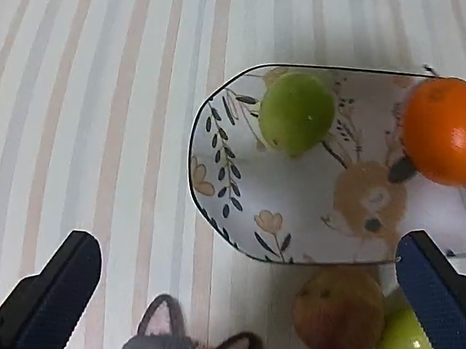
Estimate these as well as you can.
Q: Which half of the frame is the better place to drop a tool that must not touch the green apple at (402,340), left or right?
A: Left.
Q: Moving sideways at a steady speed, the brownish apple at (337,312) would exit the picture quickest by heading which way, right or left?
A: Right.
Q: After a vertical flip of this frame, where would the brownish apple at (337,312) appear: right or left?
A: Right.
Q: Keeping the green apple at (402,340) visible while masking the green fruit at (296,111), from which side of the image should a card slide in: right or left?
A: Left.
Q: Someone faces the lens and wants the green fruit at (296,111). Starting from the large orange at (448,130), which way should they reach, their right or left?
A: Right.
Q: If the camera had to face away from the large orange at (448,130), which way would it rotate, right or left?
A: Left.
